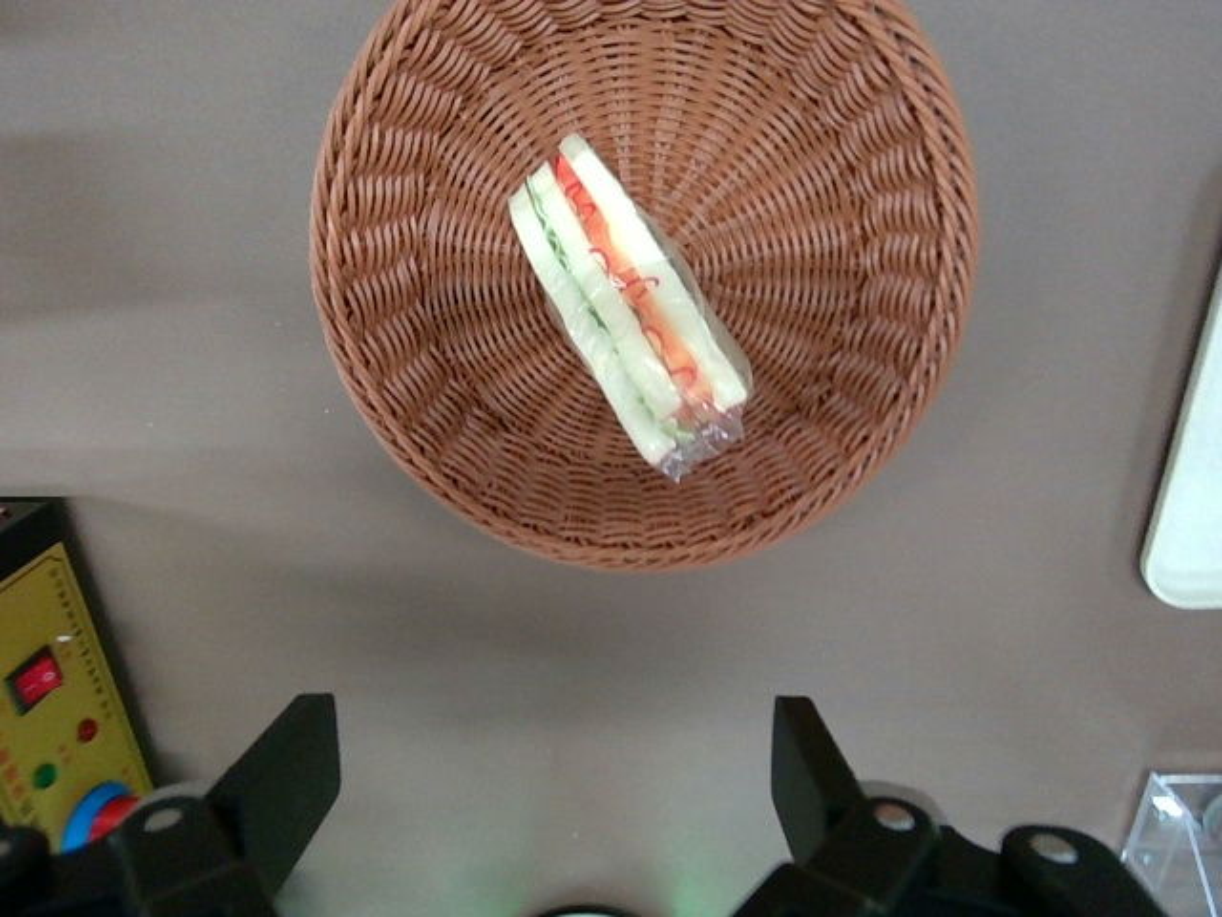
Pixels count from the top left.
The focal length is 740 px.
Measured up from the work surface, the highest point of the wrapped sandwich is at 129 millimetres.
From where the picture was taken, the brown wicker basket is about 343 millimetres away.
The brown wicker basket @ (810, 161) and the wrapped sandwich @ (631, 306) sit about 127 millimetres from each other.
